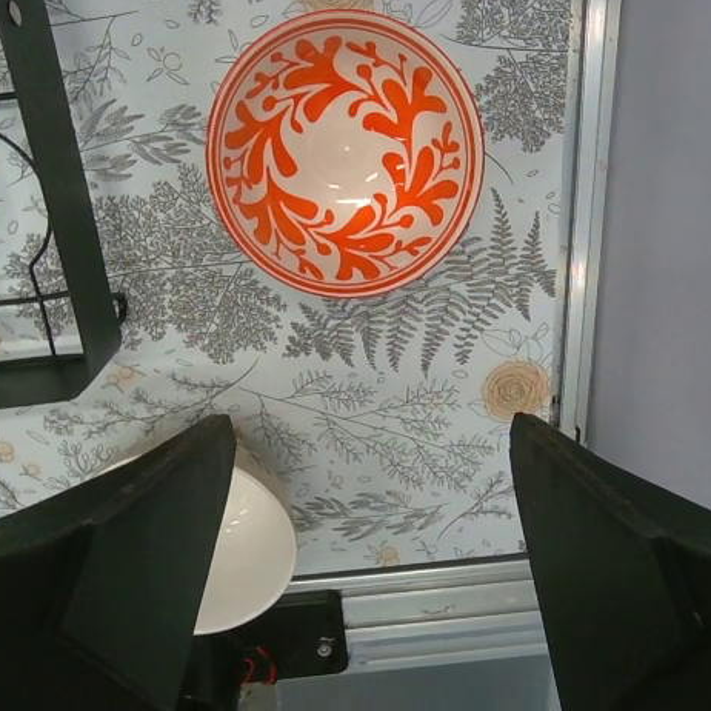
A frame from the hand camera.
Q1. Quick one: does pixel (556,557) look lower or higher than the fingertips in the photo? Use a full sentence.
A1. In the photo, pixel (556,557) appears lower than the fingertips.

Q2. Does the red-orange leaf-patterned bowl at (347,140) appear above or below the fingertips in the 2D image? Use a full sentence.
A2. The red-orange leaf-patterned bowl at (347,140) appears above the fingertips in the 2D image.

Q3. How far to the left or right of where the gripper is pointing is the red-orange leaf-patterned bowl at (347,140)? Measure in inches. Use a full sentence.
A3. In the left-right direction, the red-orange leaf-patterned bowl at (347,140) is displaced from the claw by 0.5in to the left.

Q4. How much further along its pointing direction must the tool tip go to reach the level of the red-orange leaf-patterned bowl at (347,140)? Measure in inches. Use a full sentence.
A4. For the fingertips to be even with the red-orange leaf-patterned bowl at (347,140), the arm must advance 7.0in.

